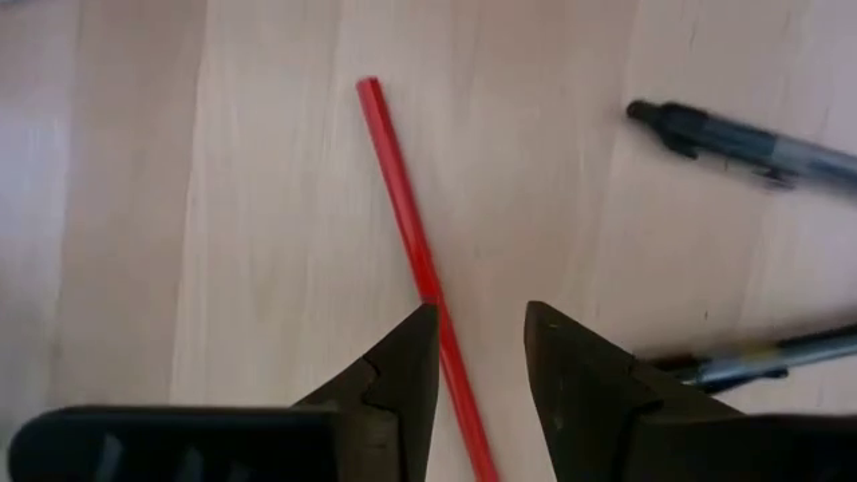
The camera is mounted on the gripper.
Prompt: Which of the two gets the larger horizontal pixel coordinate, the black pen at (691,129) or the red pencil at (372,102)?
(1) the red pencil (2) the black pen
Response: 2

Prompt: Were the red pencil at (372,102) and the black pen at (691,129) swapped, would the camera then see the black pen at (691,129) to the right or left of the red pencil at (372,102)?
(1) left (2) right
Response: 1

